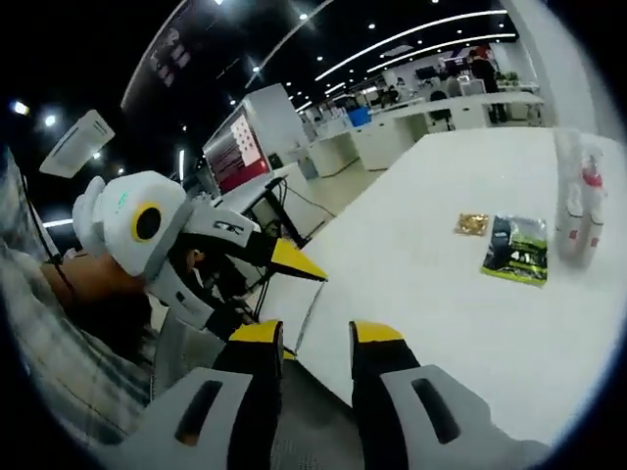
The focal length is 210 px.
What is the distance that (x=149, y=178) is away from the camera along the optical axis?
95mm

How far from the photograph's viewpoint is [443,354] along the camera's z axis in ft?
0.572

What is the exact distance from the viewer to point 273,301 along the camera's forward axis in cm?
41.4

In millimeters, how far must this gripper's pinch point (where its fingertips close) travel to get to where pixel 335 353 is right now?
170

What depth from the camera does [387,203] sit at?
1.745 ft

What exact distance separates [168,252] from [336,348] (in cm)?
24.3

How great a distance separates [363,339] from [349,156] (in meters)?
4.064

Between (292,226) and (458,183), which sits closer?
(458,183)

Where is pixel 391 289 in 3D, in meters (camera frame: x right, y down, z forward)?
(0.119, 0.091, 0.301)

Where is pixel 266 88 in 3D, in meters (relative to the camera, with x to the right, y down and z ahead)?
(-1.123, -3.328, 3.904)

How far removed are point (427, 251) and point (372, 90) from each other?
6.160m

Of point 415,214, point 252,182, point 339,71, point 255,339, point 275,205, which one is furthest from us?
point 339,71

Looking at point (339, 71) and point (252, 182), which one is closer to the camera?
point (252, 182)

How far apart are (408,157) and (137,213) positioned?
88.6 centimetres

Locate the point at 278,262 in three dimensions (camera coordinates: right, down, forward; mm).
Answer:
(-27, 24, 152)

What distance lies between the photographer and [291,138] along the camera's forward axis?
14.199 ft

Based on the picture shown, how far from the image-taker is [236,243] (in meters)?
0.153

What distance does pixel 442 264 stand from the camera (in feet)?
0.930

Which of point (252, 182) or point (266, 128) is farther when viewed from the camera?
point (266, 128)

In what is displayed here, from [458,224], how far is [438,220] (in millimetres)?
48

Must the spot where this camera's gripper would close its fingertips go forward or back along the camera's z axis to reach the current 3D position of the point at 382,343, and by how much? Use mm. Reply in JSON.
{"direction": "back", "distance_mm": 48}

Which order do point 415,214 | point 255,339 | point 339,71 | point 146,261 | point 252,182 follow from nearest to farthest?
point 255,339 → point 146,261 → point 415,214 → point 252,182 → point 339,71

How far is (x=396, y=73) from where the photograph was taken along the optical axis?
4094 mm

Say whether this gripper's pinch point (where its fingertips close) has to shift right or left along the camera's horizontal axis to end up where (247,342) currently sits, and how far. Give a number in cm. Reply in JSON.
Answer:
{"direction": "left", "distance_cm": 4.1}

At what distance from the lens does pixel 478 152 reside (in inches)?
19.92

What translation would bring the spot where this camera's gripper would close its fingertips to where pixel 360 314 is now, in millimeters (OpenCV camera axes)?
(56, 71, 163)

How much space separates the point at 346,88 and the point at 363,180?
4114 mm
